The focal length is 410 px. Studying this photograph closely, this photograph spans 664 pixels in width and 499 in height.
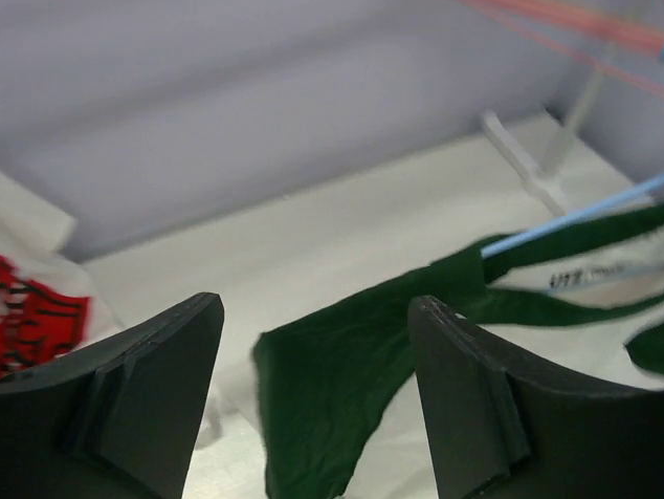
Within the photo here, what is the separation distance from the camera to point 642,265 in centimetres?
24.1

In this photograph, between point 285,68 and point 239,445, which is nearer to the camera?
point 239,445

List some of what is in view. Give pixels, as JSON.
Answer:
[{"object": "green sleeve", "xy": [344, 375]}]

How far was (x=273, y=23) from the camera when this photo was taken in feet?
1.717

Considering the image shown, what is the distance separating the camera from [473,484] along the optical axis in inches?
3.42

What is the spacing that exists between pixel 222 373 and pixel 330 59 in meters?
0.466

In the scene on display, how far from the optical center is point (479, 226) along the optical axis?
687 mm

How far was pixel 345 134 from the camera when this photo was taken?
0.720m

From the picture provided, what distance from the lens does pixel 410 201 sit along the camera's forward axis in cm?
72.0

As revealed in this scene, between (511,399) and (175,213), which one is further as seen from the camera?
(175,213)

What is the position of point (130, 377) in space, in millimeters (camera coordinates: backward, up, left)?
(-80, -26, 40)

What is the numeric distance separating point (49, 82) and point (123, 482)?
0.530m

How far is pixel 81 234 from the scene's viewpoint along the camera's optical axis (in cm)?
63.3

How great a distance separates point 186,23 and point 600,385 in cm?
54.6

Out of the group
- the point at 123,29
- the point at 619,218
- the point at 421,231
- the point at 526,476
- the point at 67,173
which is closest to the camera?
the point at 526,476

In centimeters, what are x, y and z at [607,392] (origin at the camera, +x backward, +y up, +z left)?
(-6.1, -2.2, -4.2)

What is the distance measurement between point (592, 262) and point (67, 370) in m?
0.261

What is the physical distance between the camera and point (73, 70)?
0.465 meters
